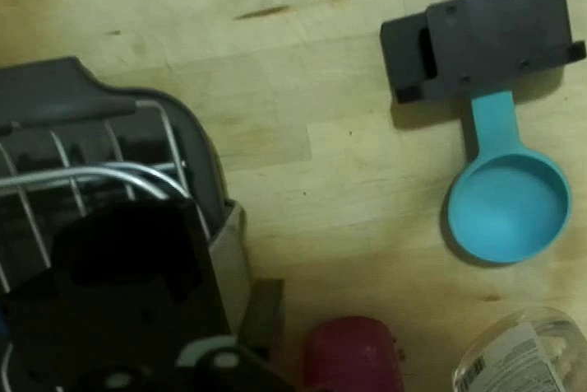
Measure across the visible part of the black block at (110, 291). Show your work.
Physical size ≈ 9.3 cm
Endpoints: (6, 317), (212, 267)
Size in pixels = √((212 - 6)² + (317 - 267)²) = 212 px
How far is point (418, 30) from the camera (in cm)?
34.1
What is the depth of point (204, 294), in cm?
26.3
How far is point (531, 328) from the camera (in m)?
0.392
